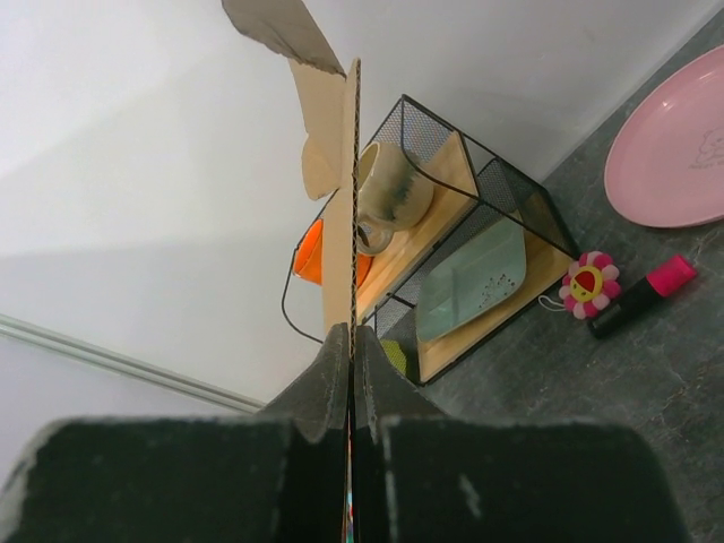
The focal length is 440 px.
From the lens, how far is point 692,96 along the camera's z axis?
455 millimetres

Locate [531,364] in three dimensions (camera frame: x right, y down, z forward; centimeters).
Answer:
(19.8, 10.7, 51.0)

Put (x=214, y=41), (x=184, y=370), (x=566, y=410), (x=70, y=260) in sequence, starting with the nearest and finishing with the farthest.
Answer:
1. (x=566, y=410)
2. (x=214, y=41)
3. (x=70, y=260)
4. (x=184, y=370)

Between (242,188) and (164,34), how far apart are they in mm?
227

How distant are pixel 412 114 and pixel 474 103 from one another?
11.0 cm

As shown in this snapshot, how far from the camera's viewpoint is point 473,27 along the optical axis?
53.4cm

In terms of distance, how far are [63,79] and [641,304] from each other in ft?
2.436

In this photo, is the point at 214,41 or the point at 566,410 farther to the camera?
the point at 214,41

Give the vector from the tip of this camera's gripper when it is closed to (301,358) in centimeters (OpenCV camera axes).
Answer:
(-12.5, 16.4, 81.1)

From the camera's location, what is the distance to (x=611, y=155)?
49.6 cm

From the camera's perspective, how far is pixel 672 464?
1.126 feet

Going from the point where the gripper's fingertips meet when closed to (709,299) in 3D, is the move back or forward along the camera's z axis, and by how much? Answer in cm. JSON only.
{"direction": "forward", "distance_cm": 22.0}

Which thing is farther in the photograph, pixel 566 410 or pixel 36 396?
pixel 36 396

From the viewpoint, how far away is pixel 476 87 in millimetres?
581

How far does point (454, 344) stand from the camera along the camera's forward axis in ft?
2.063

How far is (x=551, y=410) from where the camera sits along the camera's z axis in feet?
1.509

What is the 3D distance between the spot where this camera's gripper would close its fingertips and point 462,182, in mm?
366

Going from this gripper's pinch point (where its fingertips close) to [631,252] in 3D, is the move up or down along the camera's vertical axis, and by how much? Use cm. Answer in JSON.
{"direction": "up", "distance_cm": 4.1}

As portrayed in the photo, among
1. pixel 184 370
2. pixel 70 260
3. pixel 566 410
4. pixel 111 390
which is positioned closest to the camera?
pixel 566 410

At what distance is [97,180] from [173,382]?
499 millimetres

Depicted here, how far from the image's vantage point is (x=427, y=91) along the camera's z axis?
1.921ft

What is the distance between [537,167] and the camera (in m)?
0.641

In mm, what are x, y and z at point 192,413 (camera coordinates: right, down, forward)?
(-377, 317, 992)

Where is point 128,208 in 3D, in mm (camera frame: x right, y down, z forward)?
(-378, -104, 717)

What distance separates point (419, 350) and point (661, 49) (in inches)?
20.11

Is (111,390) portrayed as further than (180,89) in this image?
Yes

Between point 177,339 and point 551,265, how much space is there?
2.465 feet
